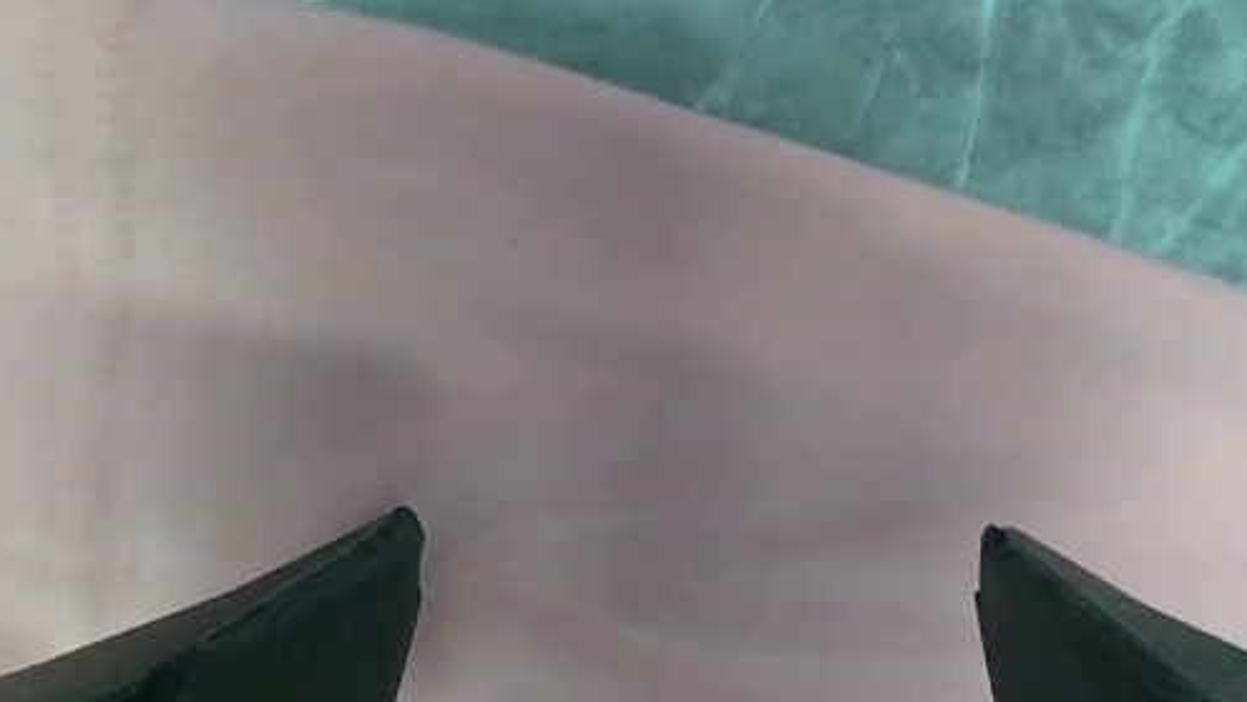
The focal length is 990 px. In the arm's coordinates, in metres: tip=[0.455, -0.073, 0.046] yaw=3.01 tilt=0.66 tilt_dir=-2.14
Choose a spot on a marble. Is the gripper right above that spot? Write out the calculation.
Marble: pixel (1233, 49)
Going straight down, the gripper lands at: (658, 488)
Gap right in the image ~ 0.104 m
Gap up in the image ~ 0.075 m
Image right, in the arm's axes = (cos(yaw), sin(yaw)) = (cos(3.01), sin(3.01)) = (-0.991, 0.131)
Image up, in the arm's axes = (-sin(yaw), cos(yaw)) = (-0.131, -0.991)
Move = gap right * image right + gap up * image up = 0.104 * (-0.991, 0.131) + 0.075 * (-0.131, -0.991) = (-0.113, -0.061) m
Goal = tip + move = (0.455, -0.073) + (-0.113, -0.061) = (0.342, -0.134) m
Length of the move = sqrt((-0.113)**2 + (-0.061)**2) = 0.128 m
Lined up (within 0.02 m)? 0.128 >= 0.02, so no
